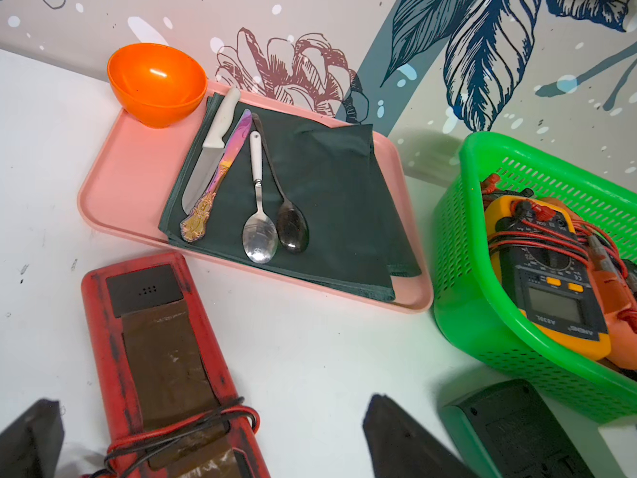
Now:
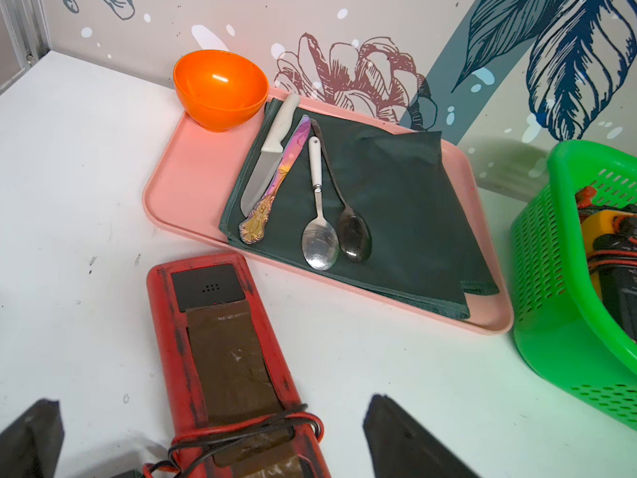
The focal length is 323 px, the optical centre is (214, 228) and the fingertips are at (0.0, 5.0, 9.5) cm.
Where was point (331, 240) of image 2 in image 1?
[271, 233]
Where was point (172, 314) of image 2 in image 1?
[107, 320]
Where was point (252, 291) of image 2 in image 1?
[191, 290]
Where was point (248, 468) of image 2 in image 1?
[183, 467]
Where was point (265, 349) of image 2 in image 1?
[203, 347]
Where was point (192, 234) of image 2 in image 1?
[131, 235]
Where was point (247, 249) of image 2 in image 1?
[187, 248]
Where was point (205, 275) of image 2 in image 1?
[141, 278]
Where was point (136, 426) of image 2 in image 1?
[73, 437]
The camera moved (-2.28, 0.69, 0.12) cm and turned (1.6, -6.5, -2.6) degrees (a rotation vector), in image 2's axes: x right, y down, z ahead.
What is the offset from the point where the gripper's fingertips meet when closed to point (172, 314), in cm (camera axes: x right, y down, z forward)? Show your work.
Same point in image 1: (107, 320)
Lens distortion: small
Corrected for the turn = (107, 320) rotated by (-1.6, 6.5, 2.6) degrees = (142, 323)
Parallax in x = 142 - 172 = -30 px
Pixels from centre = 142 - 214 = -72 px
Depth = (focal length × move right - pixels from centre × move ahead) / parallax = (323 × (-2.28) - (-72) × 0.12) / (-30) = (-736.44 - (-8.64)) / (-30) = -727.8 / (-30) = 24.3 cm
Right of the camera ≈ -3.2 cm
Down from the camera ≈ 6.0 cm
Offset = (right, down, depth) - fingertips = (-3.2, 6.0, 24.3) - (0.0, 5.0, 9.5) = (-3.2, 1.0, 14.8) cm
Between the fingers? no
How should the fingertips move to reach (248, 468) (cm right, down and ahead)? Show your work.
Same point in image 1: (183, 467)
Lens distortion: small
Corrected for the turn = (183, 467) rotated by (-1.6, 6.5, 2.6) degrees = (208, 479)
Parallax in x = 208 - 248 = -40 px
Pixels from centre = 208 - 214 = -6 px
Depth = (focal length × move right - pixels from centre × move ahead) / parallax = (323 × (-2.28) - (-6) × 0.12) / (-40) = (-736.44 - (-0.72)) / (-40) = -735.72 / (-40) = 18.4 cm
Right of the camera ≈ 1.9 cm
Down from the camera ≈ 12.8 cm
Offset = (right, down, depth) - fingertips = (1.9, 12.8, 18.4) - (0.0, 5.0, 9.5) = (1.9, 7.8, 8.9) cm
Between the fingers? no
